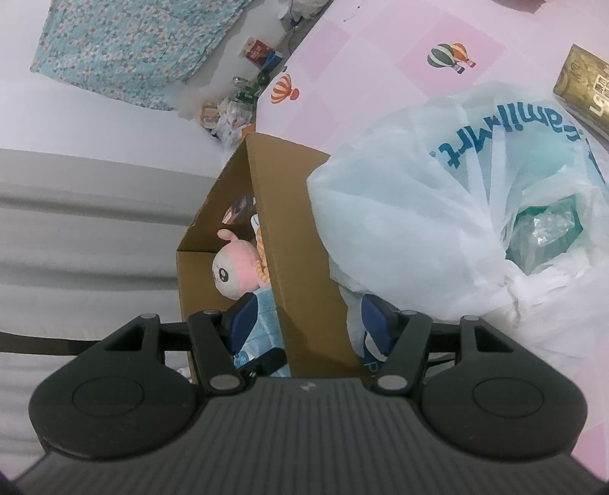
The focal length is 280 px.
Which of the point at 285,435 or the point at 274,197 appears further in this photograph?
the point at 274,197

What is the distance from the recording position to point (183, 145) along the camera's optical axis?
1.56m

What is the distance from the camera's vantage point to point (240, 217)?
0.37 metres

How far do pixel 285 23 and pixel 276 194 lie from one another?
155.5 cm

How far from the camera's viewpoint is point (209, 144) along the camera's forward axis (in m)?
1.68

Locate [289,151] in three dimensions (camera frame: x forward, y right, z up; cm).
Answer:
(27.3, -1.9, 9.1)

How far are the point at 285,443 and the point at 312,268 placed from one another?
0.18 meters

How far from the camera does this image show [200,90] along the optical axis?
4.882ft

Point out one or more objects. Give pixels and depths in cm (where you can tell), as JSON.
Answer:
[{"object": "pink sheet", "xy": [381, 46]}, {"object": "gold box", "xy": [582, 88]}, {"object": "doll", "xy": [234, 269], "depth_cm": 37.6}, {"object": "white plastic shopping bag", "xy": [438, 229]}]

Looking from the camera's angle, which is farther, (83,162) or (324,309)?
(83,162)

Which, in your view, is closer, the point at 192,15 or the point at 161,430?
the point at 161,430

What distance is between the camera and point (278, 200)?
0.23 m

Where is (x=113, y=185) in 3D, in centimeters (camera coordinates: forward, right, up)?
(129.6, -108.4, 31.9)

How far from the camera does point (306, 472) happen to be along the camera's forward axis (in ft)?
0.11

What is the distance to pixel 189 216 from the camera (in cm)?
158.1

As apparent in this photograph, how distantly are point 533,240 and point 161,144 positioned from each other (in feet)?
5.86

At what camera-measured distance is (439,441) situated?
0.04 meters

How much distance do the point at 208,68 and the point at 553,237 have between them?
70.00 inches
